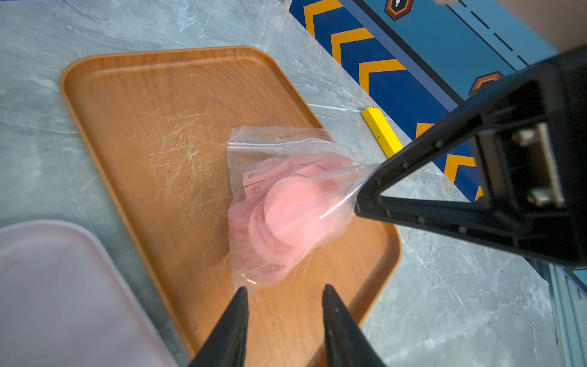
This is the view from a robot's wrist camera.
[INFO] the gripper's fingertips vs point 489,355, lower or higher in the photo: Higher
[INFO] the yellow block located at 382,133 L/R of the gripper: Right
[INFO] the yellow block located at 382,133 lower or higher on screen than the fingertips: Higher
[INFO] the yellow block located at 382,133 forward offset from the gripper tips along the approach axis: 24.8cm
